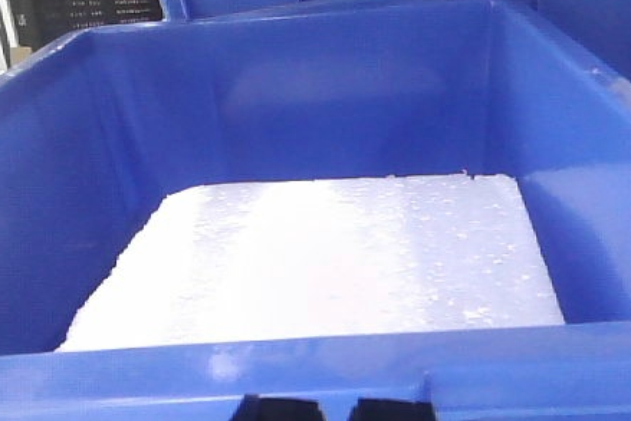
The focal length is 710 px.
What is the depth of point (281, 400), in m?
0.121
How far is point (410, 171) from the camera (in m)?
0.623
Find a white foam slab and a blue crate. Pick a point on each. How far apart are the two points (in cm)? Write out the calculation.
White foam slab: pixel (318, 259), depth ~ 41.0 cm
Blue crate: pixel (302, 368), depth ~ 16.1 cm
Offset in the image plane ~ 3.7 cm
Depth offset = 41.0 - 16.1 = 24.9 cm
Total distance = sqrt(offset in the image plane**2 + depth offset**2) = sqrt(3.7**2 + 24.9**2) = 25.2 cm
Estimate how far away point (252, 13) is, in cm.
59.1
